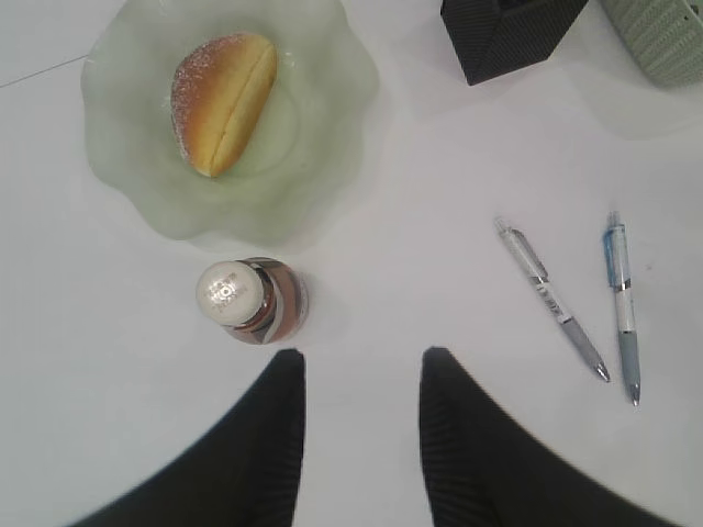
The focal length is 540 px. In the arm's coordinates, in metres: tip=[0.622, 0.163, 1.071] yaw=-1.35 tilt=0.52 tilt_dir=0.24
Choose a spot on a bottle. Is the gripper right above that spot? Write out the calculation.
Bottle: pixel (255, 296)
Going straight down, the gripper lands at: (360, 344)
Gap right in the picture ≈ -0.053 m
Gap up in the picture ≈ 0.027 m
Picture right, in the arm's axes = (cos(yaw), sin(yaw)) = (cos(-1.35), sin(-1.35)) = (0.219, -0.976)
Picture up, in the arm's axes = (-sin(yaw), cos(yaw)) = (0.976, 0.219)
Move = gap right · picture right + gap up · picture up = -0.053 · (0.219, -0.976) + 0.027 · (0.976, 0.219) = (0.015, 0.058) m
New position = tip + move = (0.622, 0.163) + (0.015, 0.058) = (0.637, 0.221) m
Distance to move = √(0.015² + 0.058²) = 0.060 m
Lined up (within 0.02 m)? 0.060 ≥ 0.02, so no
